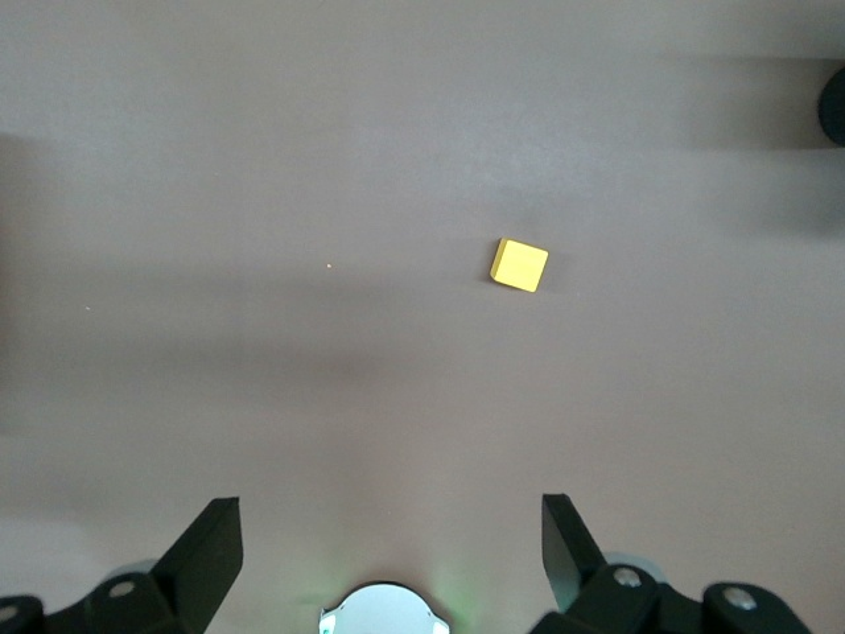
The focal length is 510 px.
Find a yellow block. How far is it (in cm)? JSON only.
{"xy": [520, 263], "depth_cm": 58.2}
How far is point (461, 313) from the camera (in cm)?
64.4
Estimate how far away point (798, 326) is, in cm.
63.9
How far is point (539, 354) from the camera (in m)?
0.654
